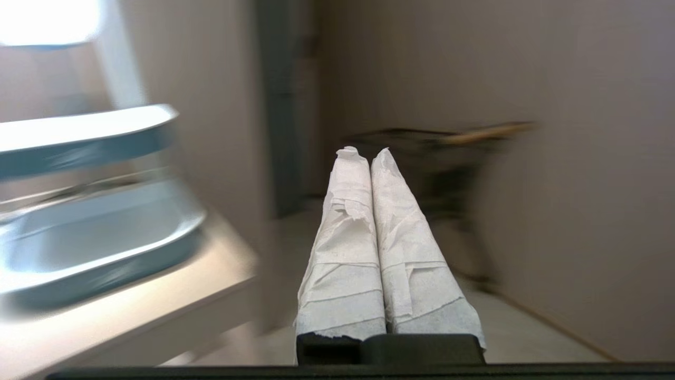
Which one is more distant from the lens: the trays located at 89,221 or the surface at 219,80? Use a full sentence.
Between the trays located at 89,221 and the surface at 219,80, the greater distance from the camera belongs to the surface at 219,80.
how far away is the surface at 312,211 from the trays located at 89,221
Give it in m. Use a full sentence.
The direct distance between the trays located at 89,221 and the surface at 312,211 works out to 1.852 m.
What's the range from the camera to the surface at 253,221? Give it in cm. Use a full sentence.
The estimated depth of the surface at 253,221 from the camera is 141.3 cm.
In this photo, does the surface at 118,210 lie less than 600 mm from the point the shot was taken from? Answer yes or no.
No
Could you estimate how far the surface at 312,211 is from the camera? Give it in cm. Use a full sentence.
The z-distance from the camera to the surface at 312,211 is 262.7 cm.
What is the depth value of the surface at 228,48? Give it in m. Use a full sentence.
The surface at 228,48 has a depth from the camera of 1.161 m.
